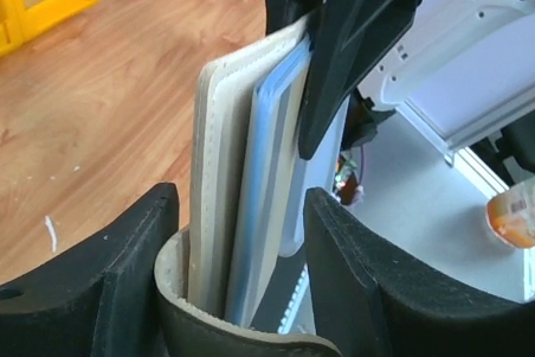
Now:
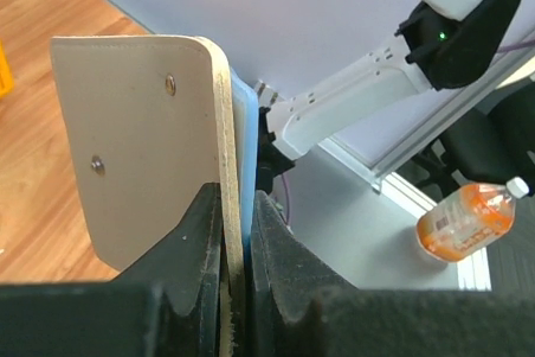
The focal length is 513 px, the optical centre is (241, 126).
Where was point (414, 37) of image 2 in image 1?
moved
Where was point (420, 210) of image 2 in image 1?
[491, 190]
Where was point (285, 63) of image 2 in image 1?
hidden
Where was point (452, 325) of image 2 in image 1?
on the gripper
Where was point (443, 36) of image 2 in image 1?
moved
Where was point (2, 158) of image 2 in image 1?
[83, 73]
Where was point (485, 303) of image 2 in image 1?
on the gripper
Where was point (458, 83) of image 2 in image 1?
moved
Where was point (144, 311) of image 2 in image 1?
on the gripper
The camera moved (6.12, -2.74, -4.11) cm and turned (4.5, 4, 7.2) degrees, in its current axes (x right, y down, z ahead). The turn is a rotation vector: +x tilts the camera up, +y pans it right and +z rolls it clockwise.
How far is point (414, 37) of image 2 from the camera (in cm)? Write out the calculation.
In image 1: it moved, so can't triangulate
Depth ≈ 55.9 cm
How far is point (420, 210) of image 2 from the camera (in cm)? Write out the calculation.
In image 1: (491, 190)
Lens distortion: small
Without the rotation = (491, 190) rotated by (-4.5, -4, -7.2) degrees = (459, 199)
Shift in x = 459 - 420 = 39 px
Pixels from centre = 459 - 241 = 218 px
Depth = (focal length * move right - pixels from centre * move ahead) / shift = (513 * 6.12 - 218 * (-4.11)) / 39 = (3139.56 - (-895.98)) / 39 = 4035.54 / 39 = 103.5 cm
